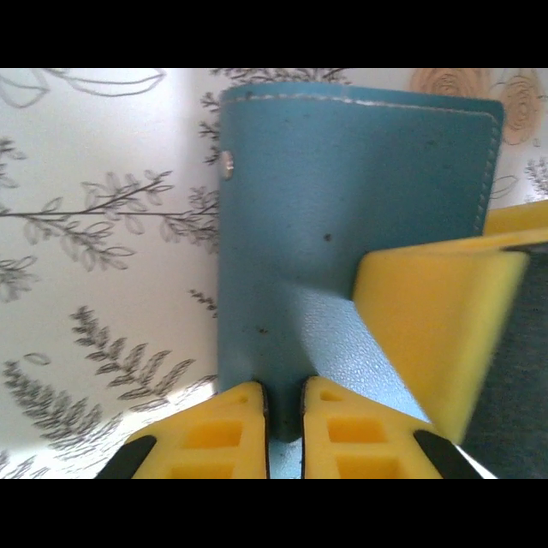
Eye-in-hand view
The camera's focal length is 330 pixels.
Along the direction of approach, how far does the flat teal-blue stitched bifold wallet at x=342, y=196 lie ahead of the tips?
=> 0.4 in
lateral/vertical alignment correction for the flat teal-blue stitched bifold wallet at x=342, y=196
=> 0.5 in to the right, 2.1 in up
